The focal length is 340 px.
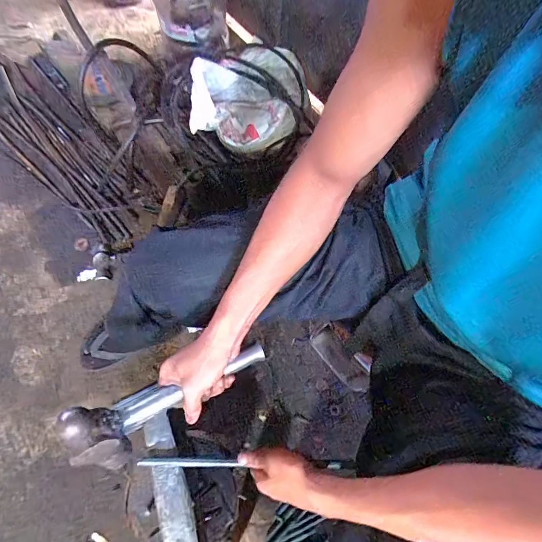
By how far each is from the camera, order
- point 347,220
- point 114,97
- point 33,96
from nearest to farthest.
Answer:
point 347,220 → point 114,97 → point 33,96

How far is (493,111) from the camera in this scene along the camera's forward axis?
0.723ft

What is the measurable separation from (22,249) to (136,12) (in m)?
1.177

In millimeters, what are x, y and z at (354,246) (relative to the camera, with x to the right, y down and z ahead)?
(113, -33, 455)

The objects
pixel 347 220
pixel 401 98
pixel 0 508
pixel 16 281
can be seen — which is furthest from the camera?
pixel 16 281

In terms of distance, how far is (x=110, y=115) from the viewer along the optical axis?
3.764 feet

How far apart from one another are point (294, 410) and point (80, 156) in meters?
1.030

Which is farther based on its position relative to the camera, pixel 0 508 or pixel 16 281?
pixel 16 281

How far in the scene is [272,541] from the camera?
28.51 inches

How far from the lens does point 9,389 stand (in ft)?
2.693

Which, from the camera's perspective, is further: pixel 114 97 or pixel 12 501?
pixel 114 97

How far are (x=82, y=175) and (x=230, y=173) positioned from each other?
0.530 metres

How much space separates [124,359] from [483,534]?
2.598 ft

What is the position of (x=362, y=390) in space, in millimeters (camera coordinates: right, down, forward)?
(229, 299, 845)

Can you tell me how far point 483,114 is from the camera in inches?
8.86

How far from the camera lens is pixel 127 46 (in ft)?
3.002

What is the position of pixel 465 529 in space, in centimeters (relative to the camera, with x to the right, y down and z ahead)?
(16.9, 22.5, 29.4)

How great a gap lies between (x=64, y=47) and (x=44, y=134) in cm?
33.1

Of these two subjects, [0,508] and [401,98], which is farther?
[0,508]

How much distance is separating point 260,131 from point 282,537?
98.4 centimetres

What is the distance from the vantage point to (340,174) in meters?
0.346

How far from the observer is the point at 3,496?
761mm

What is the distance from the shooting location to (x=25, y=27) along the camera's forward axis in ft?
4.527
